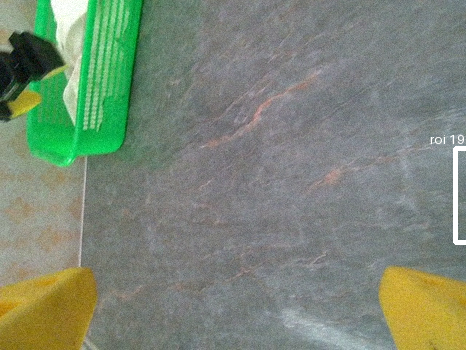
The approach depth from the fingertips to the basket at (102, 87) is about 39.3 cm.
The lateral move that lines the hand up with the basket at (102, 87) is 21.2 cm left.
